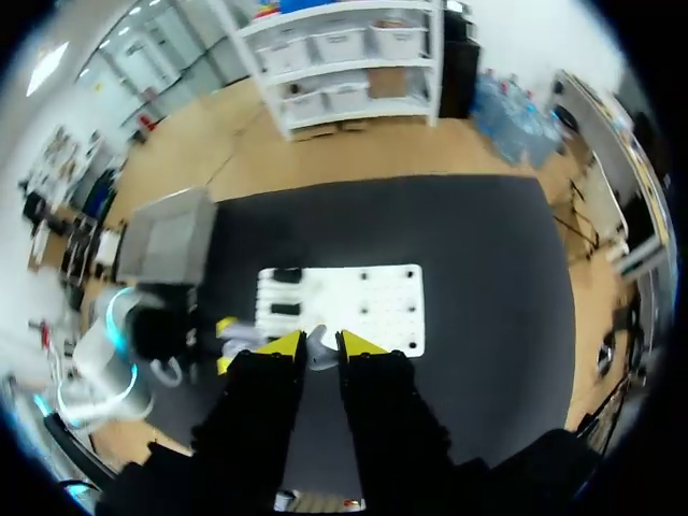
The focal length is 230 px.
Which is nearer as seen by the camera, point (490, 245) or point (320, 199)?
point (490, 245)

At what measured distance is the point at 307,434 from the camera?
12.23 inches

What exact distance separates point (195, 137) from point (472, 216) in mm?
2893

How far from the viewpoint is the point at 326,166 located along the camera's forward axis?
1.491 metres

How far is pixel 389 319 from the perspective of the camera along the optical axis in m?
0.355

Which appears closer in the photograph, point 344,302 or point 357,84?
point 344,302

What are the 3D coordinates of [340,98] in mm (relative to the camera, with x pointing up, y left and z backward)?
(1032, -70, -1289)

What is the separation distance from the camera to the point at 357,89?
1.221 m

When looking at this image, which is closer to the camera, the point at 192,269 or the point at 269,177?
the point at 192,269

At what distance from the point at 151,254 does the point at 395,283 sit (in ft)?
2.271

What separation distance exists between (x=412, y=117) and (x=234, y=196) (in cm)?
153.1

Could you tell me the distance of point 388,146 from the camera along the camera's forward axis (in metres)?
1.445

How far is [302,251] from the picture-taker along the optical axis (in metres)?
0.439

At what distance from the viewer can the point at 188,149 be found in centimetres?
206.0

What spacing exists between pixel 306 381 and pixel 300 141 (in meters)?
1.706

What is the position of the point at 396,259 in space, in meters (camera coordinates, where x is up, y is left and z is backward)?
(-0.016, -0.118, -0.395)

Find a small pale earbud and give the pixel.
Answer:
[319,353]

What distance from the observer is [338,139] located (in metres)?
1.567
